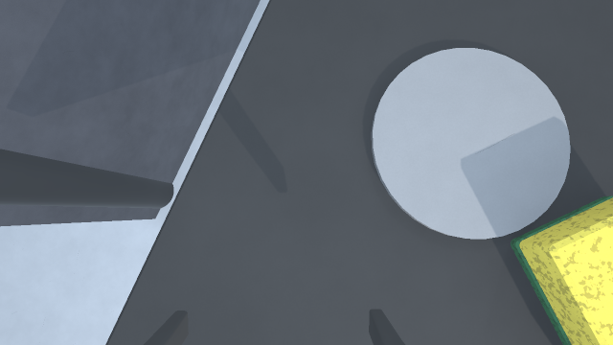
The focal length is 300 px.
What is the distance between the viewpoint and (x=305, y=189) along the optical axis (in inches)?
6.48

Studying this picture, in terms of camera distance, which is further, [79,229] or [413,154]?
[79,229]

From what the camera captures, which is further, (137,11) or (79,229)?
(79,229)

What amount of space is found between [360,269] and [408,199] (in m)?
0.044

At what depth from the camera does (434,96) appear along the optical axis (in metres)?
0.166

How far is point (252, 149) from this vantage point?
16.8 cm

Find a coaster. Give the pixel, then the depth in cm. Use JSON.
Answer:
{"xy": [470, 143], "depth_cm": 16.2}

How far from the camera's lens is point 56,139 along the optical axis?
415 millimetres

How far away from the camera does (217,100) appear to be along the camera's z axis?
31.85 inches

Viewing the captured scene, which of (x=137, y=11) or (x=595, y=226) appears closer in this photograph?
(x=595, y=226)

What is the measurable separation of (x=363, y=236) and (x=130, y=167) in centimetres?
57.1

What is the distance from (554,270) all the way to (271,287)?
0.131m

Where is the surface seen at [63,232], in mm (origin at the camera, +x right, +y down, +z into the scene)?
(-615, 152, 771)

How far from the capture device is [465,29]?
17.5 centimetres

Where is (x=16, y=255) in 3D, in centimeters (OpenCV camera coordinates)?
(-72.8, 20.8, 76.6)

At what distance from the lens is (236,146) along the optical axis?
0.552 ft

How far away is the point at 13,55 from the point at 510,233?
0.477 metres

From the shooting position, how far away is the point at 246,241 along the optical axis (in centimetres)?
16.2
